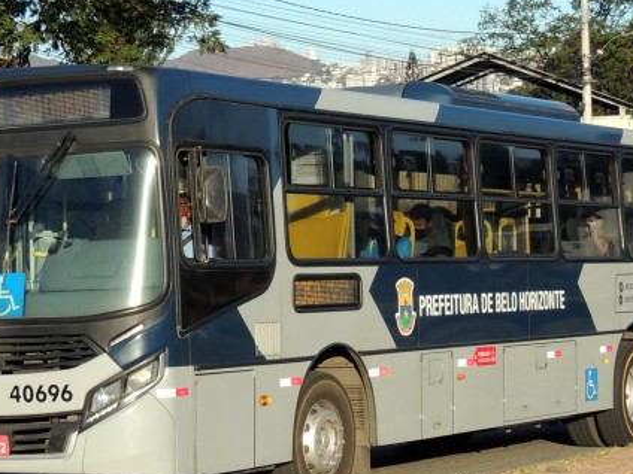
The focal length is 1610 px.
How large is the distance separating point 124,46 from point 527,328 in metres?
9.13

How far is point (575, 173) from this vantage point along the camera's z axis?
16747 millimetres

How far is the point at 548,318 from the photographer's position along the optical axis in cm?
1590

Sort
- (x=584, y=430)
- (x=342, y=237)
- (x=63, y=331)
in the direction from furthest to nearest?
1. (x=584, y=430)
2. (x=342, y=237)
3. (x=63, y=331)

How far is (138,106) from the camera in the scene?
11182 millimetres

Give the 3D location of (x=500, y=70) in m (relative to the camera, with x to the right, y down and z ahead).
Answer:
(6.08, -5.49, 53.28)

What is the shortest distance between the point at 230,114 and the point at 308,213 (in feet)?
3.88

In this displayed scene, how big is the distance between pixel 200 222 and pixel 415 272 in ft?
10.3

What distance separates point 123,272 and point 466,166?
4.86 m

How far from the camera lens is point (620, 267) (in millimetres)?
17236

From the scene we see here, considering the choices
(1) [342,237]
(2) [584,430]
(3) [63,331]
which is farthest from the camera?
(2) [584,430]

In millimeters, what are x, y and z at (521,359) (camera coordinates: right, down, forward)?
(1952, 1171, 15394)

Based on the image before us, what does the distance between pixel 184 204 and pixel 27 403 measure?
174cm

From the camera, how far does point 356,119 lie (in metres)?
13.4

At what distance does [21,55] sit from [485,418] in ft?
32.6

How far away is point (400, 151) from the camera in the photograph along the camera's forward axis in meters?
14.0

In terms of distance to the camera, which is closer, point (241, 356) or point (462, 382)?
point (241, 356)

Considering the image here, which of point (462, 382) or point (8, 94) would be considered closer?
point (8, 94)

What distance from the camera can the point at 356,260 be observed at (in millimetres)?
13089

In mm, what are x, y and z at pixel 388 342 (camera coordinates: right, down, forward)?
(601, 873, 13406)

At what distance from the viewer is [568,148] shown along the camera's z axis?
16.7 m

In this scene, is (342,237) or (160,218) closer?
(160,218)

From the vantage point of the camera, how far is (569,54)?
73191 mm
